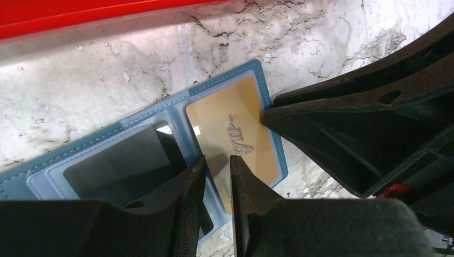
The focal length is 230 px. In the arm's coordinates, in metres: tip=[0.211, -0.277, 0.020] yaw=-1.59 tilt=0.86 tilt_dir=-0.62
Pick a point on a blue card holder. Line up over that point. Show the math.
Blue card holder: pixel (40, 180)
Spot straight below the gripper: (211, 156)
Error right in the image ≈ -0.090 m
Error up in the image ≈ 0.004 m
Image right, in the arm's axes = (cos(yaw), sin(yaw)) = (cos(-1.59), sin(-1.59)) = (-0.019, -1.000)
Image up, in the arm's axes = (-sin(yaw), cos(yaw)) = (1.000, -0.019)
Move = error right * image right + error up * image up = -0.090 * (-0.019, -1.000) + 0.004 * (1.000, -0.019) = (0.006, 0.090) m
New position = tip + move = (0.211, -0.277) + (0.006, 0.090) = (0.217, -0.187) m
Length of the move = sqrt(0.006^2 + 0.090^2) = 0.090 m
Lined up before the move (within 0.02 m)? 0.090 >= 0.02, so no
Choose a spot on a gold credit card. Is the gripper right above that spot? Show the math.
Gold credit card: pixel (231, 132)
Spot straight below the gripper: (211, 156)
Error right in the image ≈ 0.017 m
Error up in the image ≈ 0.015 m
Image right, in the arm's axes = (cos(yaw), sin(yaw)) = (cos(-1.59), sin(-1.59)) = (-0.019, -1.000)
Image up, in the arm's axes = (-sin(yaw), cos(yaw)) = (1.000, -0.019)
Move = error right * image right + error up * image up = 0.017 * (-0.019, -1.000) + 0.015 * (1.000, -0.019) = (0.015, -0.017) m
New position = tip + move = (0.211, -0.277) + (0.015, -0.017) = (0.226, -0.294) m
Length of the move = sqrt(0.015^2 + (-0.017)^2) = 0.023 m
Lined up (within 0.02 m)? 0.023 >= 0.02, so no
